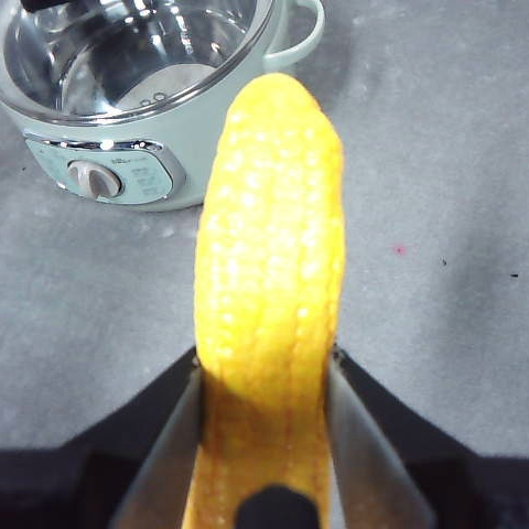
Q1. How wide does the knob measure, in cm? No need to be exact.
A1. 4 cm

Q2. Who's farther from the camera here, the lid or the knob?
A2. the lid

